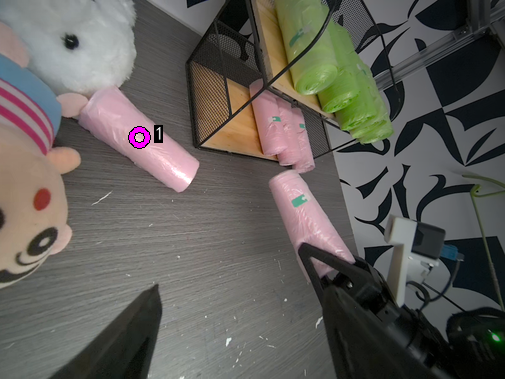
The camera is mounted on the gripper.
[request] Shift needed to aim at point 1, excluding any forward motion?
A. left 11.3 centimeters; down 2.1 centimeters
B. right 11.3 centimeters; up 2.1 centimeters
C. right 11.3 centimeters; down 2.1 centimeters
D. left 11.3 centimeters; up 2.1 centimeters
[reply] D.
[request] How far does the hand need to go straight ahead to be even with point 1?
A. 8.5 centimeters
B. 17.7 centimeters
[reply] B.
